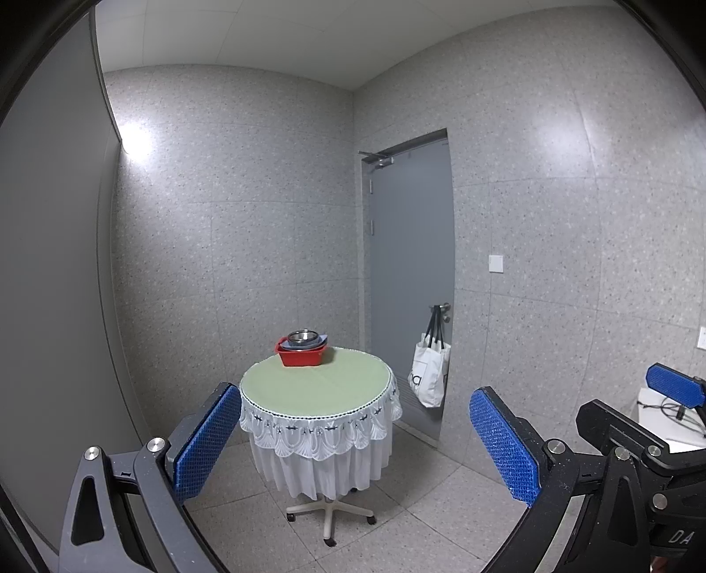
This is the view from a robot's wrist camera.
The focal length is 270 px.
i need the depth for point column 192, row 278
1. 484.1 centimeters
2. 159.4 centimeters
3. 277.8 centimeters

2.

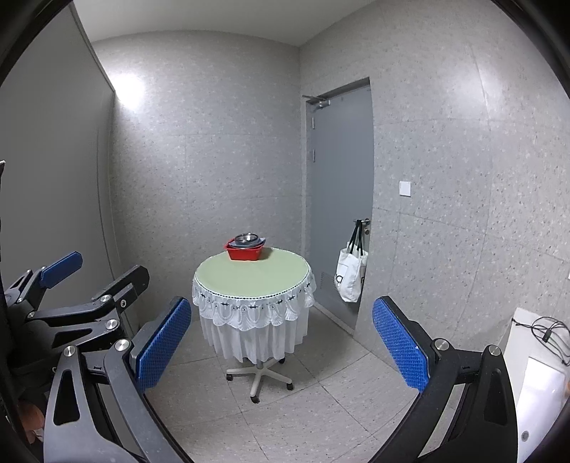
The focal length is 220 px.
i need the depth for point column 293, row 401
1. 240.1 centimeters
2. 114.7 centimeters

2.

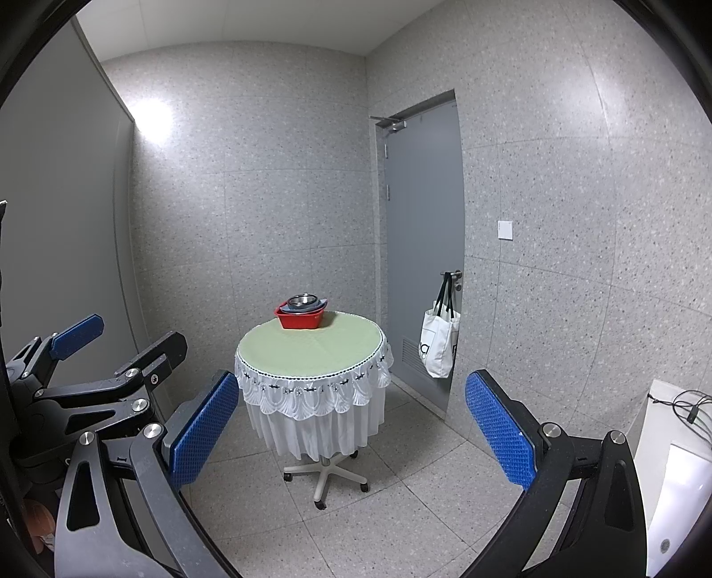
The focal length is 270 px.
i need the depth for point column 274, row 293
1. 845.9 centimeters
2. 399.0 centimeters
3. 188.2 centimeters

3.

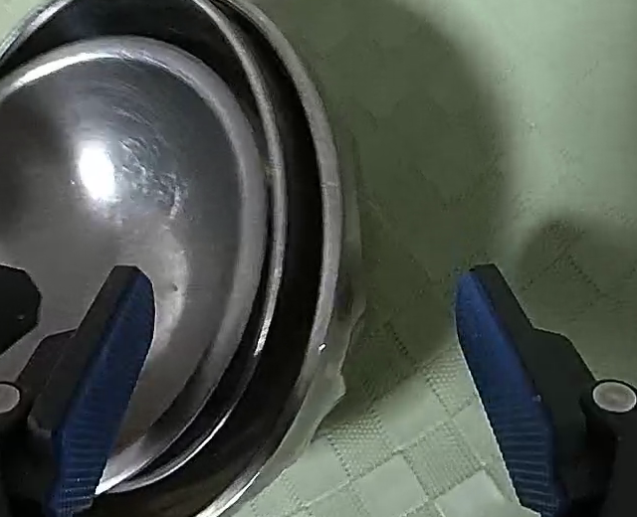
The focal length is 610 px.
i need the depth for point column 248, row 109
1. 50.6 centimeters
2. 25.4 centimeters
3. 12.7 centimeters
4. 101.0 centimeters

3.

